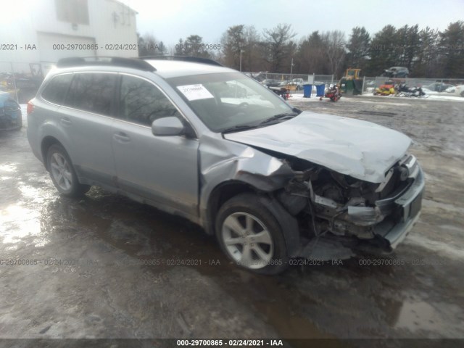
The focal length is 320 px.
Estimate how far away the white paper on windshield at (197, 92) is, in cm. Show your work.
Edges: (176, 87), (213, 97)
Physical span ≈ 39.4 cm
Apparent span = √((213 - 176)² + (97 - 87)²) = 38 px
Depth = focal length · physical span / apparent span = 320 · 39.4 / 38 = 331.8 cm
